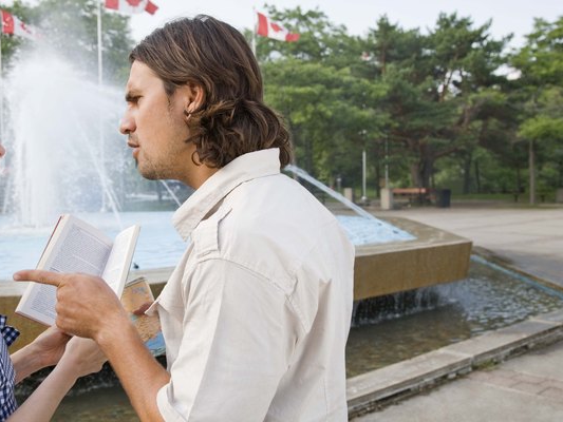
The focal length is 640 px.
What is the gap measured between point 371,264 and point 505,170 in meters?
38.8

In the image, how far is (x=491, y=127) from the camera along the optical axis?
30.8m

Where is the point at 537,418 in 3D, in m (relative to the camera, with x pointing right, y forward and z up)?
(1.45, 3.74, -1.18)

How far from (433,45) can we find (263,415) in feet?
108

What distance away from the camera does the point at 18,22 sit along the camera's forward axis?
66.8 feet

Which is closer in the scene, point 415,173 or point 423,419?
point 423,419

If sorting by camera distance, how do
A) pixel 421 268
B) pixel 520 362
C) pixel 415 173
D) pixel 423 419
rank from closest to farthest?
pixel 423 419
pixel 520 362
pixel 421 268
pixel 415 173

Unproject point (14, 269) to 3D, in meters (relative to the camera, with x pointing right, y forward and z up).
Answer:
(-2.70, 6.32, -0.59)

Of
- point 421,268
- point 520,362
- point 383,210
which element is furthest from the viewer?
point 383,210

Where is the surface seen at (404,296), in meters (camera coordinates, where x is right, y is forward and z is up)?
(1.29, 6.87, -0.91)

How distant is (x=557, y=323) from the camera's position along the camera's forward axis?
5694mm

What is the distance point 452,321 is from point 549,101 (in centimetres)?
2515

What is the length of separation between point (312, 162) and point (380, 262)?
28.9 m

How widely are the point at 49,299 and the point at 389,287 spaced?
4564mm

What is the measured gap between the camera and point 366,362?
507 centimetres

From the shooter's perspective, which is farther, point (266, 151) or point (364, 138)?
point (364, 138)

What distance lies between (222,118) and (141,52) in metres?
0.26

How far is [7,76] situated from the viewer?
2847 centimetres

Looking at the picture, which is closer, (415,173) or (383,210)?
(383,210)

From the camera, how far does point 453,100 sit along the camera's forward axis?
3027 centimetres

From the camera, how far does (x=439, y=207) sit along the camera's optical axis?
94.9 ft

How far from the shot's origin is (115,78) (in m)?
29.3

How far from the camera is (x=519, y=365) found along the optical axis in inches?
188
